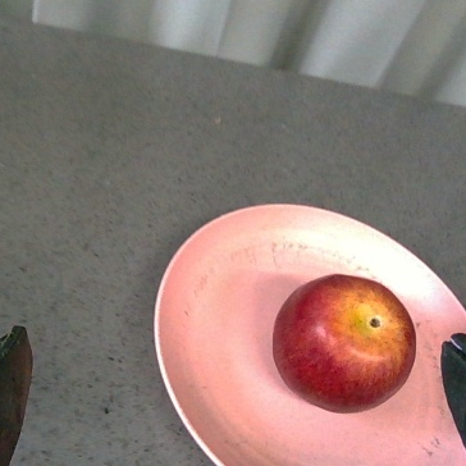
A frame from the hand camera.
Find the true width of the apple at pixel <343, 329>. Roughly is fine. 8 centimetres.
